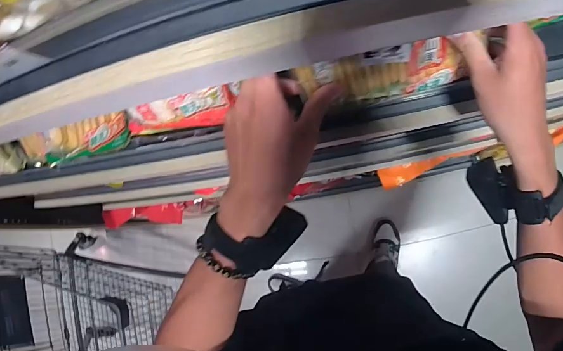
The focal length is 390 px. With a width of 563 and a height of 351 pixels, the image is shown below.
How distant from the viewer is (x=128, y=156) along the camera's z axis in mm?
483

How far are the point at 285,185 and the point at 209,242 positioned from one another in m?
0.09

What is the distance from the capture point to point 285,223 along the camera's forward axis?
383 millimetres

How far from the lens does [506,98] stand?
0.27 m

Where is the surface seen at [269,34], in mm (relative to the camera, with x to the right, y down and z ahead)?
(-6, -61, 164)

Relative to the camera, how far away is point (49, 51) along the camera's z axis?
198mm

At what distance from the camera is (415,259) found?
4.864ft

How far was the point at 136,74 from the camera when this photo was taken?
0.18 meters

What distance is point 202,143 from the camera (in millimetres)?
464

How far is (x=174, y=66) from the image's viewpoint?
0.574 feet

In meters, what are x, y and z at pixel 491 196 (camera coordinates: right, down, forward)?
(0.203, 0.028, 0.343)

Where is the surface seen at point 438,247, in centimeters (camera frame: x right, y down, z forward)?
(68.1, 34.2, 162.3)

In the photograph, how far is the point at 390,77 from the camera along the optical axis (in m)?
0.35
